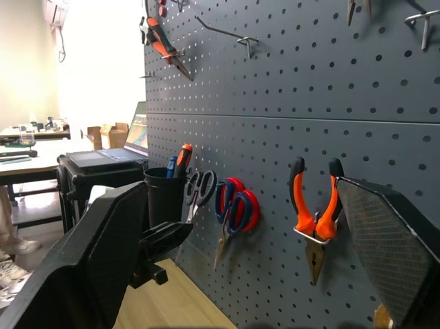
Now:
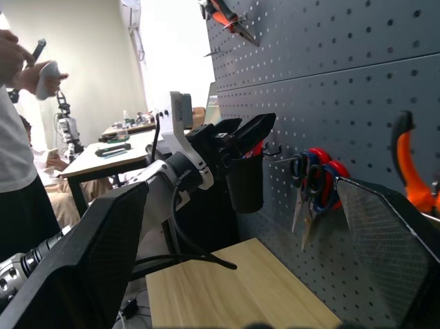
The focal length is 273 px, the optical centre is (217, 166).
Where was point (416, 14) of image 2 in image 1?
[310, 88]
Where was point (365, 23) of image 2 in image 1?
[278, 85]
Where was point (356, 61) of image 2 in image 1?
[270, 112]
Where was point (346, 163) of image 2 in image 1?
[256, 193]
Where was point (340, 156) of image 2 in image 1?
[252, 187]
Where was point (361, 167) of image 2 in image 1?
[267, 197]
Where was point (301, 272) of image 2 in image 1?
[210, 291]
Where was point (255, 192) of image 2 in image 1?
[176, 213]
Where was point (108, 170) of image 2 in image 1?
[5, 177]
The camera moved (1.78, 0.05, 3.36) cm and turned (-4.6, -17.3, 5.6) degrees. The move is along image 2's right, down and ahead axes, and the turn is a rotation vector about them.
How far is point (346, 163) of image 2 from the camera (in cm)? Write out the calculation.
Same point in image 1: (256, 193)
Lens distortion: small
With the camera's turn undone = (256, 193) rotated by (4.6, 17.3, -5.6) degrees = (348, 164)
Shift in x = 348 - 346 = 2 px, too small to triangulate
Depth by eye ~ 33.1 cm
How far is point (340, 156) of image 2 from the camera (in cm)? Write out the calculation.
Same point in image 1: (252, 187)
Lens distortion: small
With the camera's turn undone = (252, 187) rotated by (4.6, 17.3, -5.6) degrees = (343, 158)
Shift in x = 343 - 340 = 3 px, too small to triangulate
Depth by eye ~ 33.8 cm
